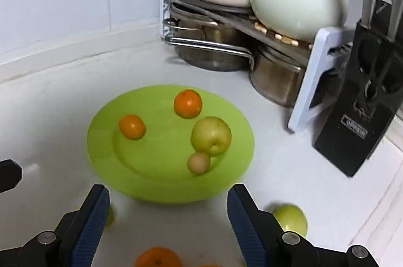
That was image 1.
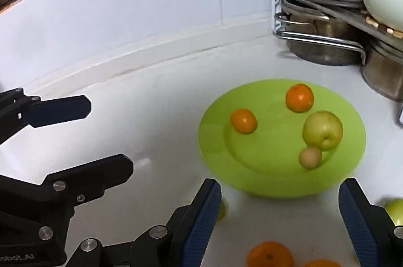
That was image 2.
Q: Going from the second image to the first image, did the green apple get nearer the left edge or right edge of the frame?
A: left edge
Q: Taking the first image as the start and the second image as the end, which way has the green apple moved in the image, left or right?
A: right
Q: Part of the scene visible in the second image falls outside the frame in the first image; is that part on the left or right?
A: left
